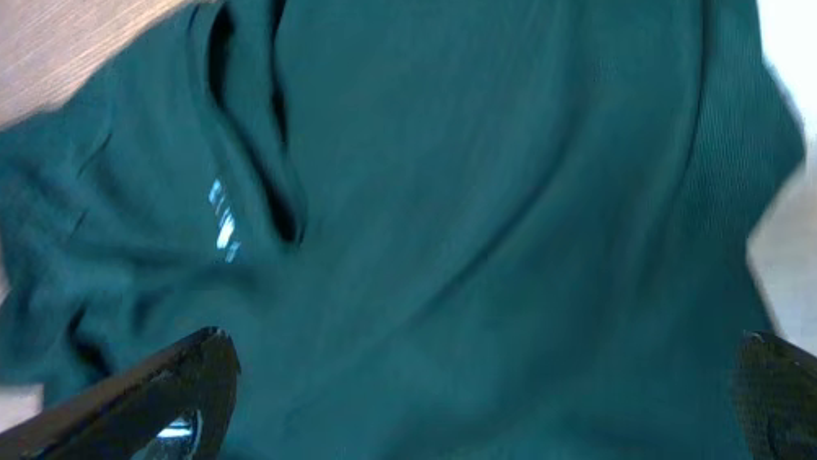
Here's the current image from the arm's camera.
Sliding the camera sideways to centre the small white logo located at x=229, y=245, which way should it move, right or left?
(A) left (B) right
A
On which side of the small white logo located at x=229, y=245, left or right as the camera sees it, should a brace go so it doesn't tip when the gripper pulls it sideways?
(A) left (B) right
B
